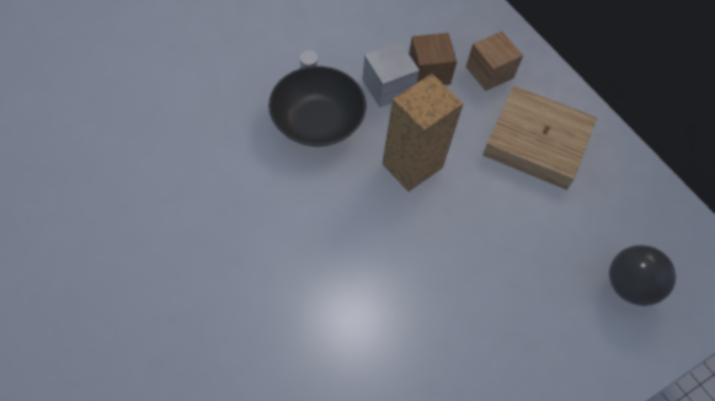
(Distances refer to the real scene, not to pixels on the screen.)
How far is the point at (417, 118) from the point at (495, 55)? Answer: About 0.201 m.
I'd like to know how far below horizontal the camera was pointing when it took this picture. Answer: About 62 deg.
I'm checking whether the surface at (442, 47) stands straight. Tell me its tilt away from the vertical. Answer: About 90 deg.
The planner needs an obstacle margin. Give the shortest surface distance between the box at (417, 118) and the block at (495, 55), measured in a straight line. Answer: About 0.115 m.
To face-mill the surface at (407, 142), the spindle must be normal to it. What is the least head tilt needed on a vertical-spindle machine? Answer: About 90 deg.
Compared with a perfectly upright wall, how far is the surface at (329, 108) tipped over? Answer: About 89 deg.
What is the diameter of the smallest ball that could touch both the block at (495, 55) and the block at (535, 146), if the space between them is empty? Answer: About 0.021 m.
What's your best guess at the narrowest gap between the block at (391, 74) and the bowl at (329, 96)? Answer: About 0.019 m.
